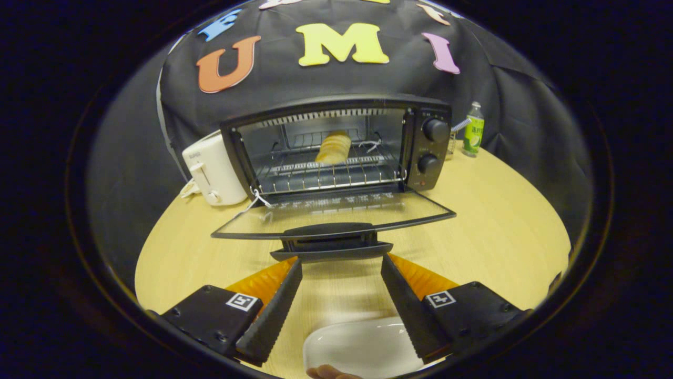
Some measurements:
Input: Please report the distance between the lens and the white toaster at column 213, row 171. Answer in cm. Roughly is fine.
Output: 24 cm
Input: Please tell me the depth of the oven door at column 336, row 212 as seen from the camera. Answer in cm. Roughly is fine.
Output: 29 cm
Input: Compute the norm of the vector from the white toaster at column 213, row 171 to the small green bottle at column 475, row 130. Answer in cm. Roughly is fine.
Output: 67 cm
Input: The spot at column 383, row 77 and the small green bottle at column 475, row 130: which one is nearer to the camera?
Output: the small green bottle at column 475, row 130
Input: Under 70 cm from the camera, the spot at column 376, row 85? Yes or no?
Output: yes
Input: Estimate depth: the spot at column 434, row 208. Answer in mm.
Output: 273 mm
